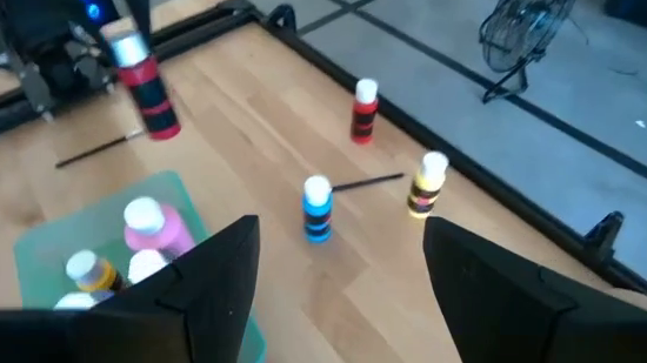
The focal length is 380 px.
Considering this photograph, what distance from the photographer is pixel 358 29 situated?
2190 mm

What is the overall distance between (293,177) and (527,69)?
1895mm

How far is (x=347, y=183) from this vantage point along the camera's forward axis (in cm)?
53.2

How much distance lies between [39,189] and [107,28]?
35.4 centimetres

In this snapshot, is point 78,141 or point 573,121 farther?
point 573,121

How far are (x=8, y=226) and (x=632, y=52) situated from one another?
2.697 metres

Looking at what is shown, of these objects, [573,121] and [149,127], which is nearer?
[149,127]

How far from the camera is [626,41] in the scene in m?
2.116

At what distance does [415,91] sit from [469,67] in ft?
1.158

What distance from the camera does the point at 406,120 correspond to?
0.586 meters

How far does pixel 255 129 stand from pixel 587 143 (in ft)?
5.463

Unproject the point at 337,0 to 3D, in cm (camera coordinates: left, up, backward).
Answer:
(-8.3, 115.2, -238.9)

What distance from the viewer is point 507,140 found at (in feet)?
5.572

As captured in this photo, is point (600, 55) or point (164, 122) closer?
point (164, 122)

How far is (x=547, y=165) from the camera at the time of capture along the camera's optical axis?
1617 mm

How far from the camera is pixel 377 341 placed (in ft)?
1.353

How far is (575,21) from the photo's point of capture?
7.326ft

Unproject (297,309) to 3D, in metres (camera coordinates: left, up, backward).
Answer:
(0.030, -0.143, -0.431)

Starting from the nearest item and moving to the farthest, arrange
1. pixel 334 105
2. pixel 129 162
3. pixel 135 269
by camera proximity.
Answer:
pixel 135 269 → pixel 129 162 → pixel 334 105

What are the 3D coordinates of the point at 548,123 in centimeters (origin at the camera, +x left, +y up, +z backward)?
(-102.0, 26.3, -175.5)

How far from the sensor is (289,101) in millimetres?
628

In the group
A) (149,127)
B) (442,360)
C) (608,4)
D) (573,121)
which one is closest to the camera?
(149,127)
